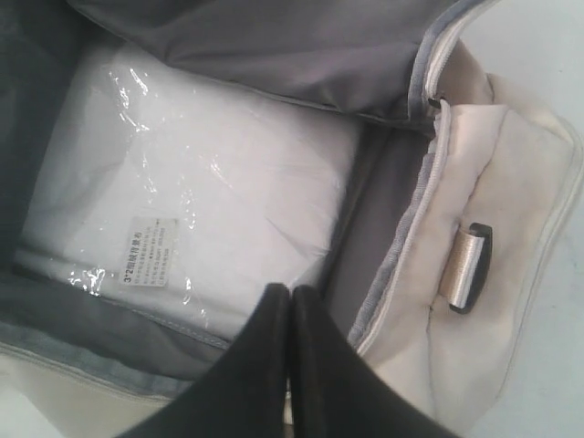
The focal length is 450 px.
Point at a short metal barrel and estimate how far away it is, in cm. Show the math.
Location: (465, 266)
Endpoints: (453, 310), (482, 224)
Size in pixels = √((482 - 453)² + (310 - 224)²) = 91 px
Real size ≈ 4.7 cm
Depth = focal length × real size / size in pixels = 450 × 4.7 / 91 = 23.2 cm
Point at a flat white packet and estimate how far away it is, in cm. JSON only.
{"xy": [202, 192], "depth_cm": 32.4}
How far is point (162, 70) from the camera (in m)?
0.348
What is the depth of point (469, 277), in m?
0.232
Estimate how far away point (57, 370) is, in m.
0.230
